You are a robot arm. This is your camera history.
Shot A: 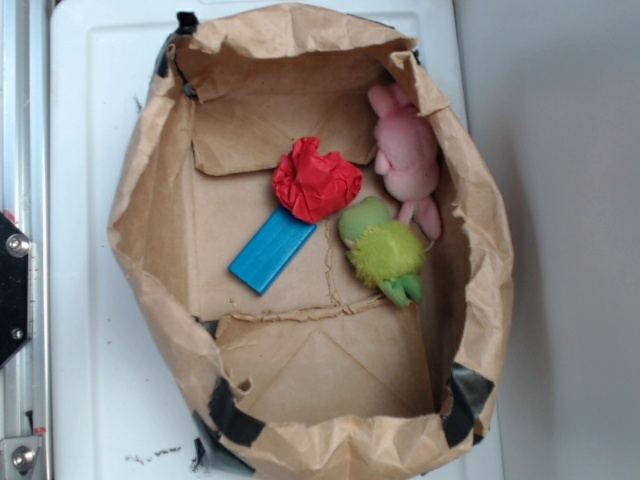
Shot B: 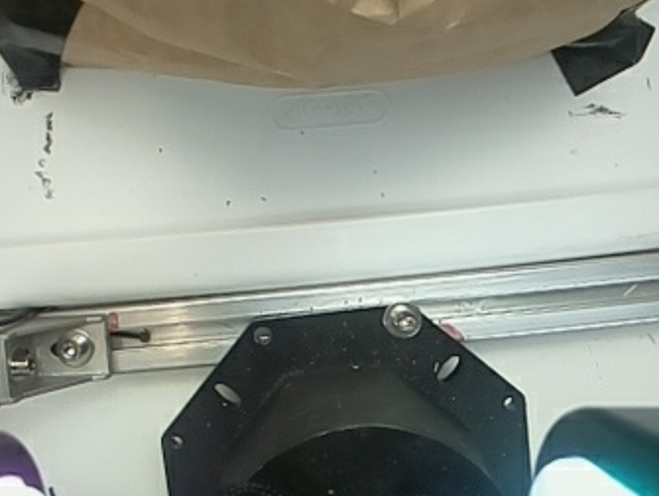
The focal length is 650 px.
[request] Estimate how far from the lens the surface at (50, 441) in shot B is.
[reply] Somewhere near 327mm.
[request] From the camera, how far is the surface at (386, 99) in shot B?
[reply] I'd say 310mm.
